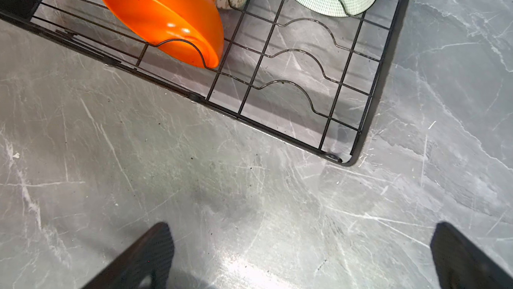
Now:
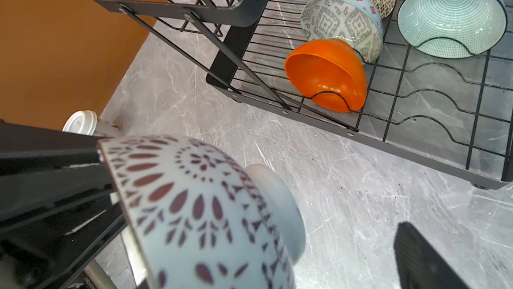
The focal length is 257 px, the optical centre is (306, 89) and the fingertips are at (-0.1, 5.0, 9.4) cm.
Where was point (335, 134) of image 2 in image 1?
[183, 96]
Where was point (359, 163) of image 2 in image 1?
[215, 130]
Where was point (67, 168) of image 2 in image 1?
out of view
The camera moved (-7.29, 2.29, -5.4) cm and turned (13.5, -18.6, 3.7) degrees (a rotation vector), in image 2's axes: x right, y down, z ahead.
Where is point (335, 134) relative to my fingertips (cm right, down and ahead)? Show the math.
In image 1: (183, 96)
Lens distortion: small
Corrected for the turn = (183, 96) rotated by (-13.5, 18.6, -3.7) degrees = (275, 160)
Shift in x = 275 - 335 = -60 px
Pixels from centre = 275 - 306 = -31 px
Depth = (focal length * move right - pixels from centre * move ahead) / shift = (257 * (-7.29) - (-31) * (-5.4)) / (-60) = (-1873.53 - 167.4) / (-60) = -2040.93 / (-60) = 34.0 cm
Right of the camera: about 3.9 cm
Down from the camera: about 5.6 cm
Offset = (right, down, depth) - fingertips = (3.9, 5.6, 34.0) - (-0.1, 5.0, 9.4) = (4.0, 0.6, 24.6) cm
Between the fingers? no
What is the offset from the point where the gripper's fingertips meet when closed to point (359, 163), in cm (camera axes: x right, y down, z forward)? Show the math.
In image 1: (215, 130)
Lens distortion: small
Corrected for the turn = (215, 130) rotated by (-13.5, 18.6, -3.7) degrees = (304, 195)
Shift in x = 304 - 359 = -55 px
Pixels from centre = 304 - 306 = -2 px
Depth = (focal length * move right - pixels from centre * move ahead) / shift = (257 * (-7.29) - (-2) * (-5.4)) / (-55) = (-1873.53 - 10.8) / (-55) = -1884.33 / (-55) = 34.3 cm
Right of the camera: about 7.1 cm
Down from the camera: about 9.3 cm
Offset = (right, down, depth) - fingertips = (7.1, 9.3, 34.3) - (-0.1, 5.0, 9.4) = (7.2, 4.3, 24.9) cm
Between the fingers? no
